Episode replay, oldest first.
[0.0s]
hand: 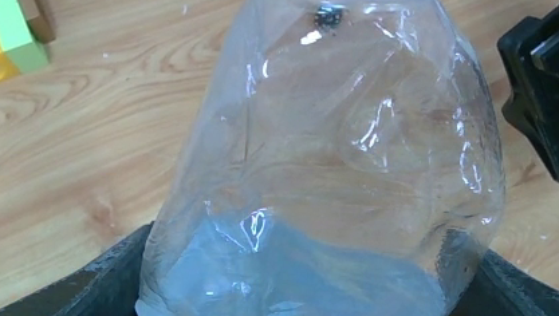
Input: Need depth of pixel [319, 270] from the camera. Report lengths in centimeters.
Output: 10.2 centimeters.
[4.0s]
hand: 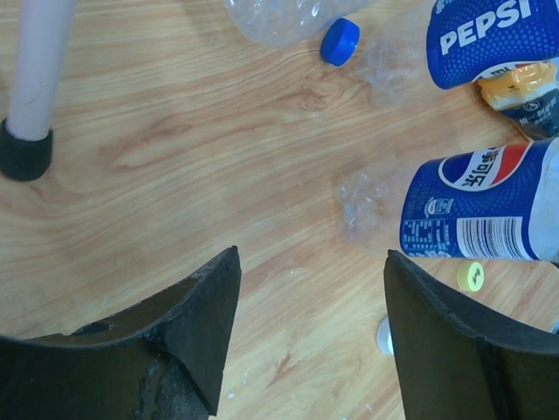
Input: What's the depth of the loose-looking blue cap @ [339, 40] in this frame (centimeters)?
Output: 25.5 centimeters.
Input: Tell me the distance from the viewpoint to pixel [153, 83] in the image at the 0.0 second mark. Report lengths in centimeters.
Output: 40.1 centimeters.
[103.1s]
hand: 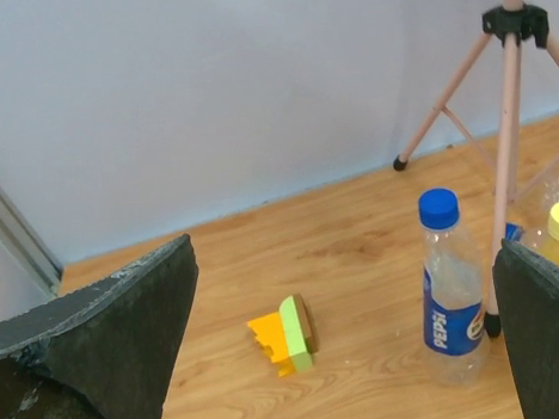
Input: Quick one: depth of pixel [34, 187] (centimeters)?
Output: 75.4 centimeters.
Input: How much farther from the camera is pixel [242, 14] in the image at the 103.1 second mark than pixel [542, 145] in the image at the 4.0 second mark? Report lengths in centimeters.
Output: 47.7 centimeters.
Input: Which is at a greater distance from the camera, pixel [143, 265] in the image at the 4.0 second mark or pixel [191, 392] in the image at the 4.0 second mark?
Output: Pixel [143, 265] in the image at the 4.0 second mark.
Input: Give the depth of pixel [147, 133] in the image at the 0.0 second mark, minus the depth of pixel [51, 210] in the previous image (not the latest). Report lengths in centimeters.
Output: 20.5 centimeters.
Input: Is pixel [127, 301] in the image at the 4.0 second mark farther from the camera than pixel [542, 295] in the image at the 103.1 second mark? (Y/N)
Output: Y.
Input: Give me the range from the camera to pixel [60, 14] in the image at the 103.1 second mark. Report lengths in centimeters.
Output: 62.3 centimeters.
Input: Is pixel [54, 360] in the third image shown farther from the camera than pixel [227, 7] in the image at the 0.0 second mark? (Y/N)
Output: N.
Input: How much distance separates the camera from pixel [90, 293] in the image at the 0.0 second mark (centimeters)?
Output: 9.7 centimeters.
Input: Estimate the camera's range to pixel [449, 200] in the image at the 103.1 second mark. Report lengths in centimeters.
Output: 37.5 centimeters.
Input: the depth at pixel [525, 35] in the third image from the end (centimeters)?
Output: 26.5 centimeters.
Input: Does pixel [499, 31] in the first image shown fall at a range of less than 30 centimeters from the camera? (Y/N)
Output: N.
